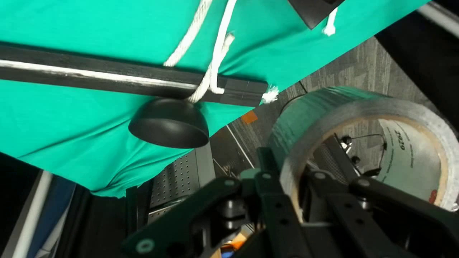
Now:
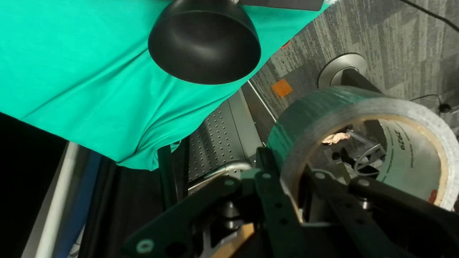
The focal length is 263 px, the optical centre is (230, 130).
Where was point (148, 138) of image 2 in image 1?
[120, 178]
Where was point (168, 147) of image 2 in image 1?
[135, 186]
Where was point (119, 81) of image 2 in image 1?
[102, 139]
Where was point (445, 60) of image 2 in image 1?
hidden
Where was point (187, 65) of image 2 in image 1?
[156, 134]
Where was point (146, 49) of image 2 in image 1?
[126, 122]
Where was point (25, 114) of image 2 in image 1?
[22, 155]
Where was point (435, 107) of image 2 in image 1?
[380, 145]
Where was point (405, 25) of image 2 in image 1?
[356, 77]
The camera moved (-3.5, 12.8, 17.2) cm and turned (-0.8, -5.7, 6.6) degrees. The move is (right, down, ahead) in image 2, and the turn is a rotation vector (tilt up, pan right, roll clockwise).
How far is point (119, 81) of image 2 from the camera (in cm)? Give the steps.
Match in image 1: (102, 139)
Lens distortion: small
Corrected for the turn = (102, 139) rotated by (0.8, 5.7, -6.6) degrees = (135, 148)
Disparity in y = 148 - 81 = 67 px
Pixels from centre = 148 - 130 = 18 px
Depth = (focal length * move down - pixels from centre * move ahead) / disparity = (263 * 12.8 - 18 * 17.2) / 67 = (3366.4 - 309.6) / 67 = 3056.8 / 67 = 45.6 cm
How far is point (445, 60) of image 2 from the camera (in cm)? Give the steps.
Match in image 1: hidden, so can't triangulate
Depth by eye ~ 192.4 cm
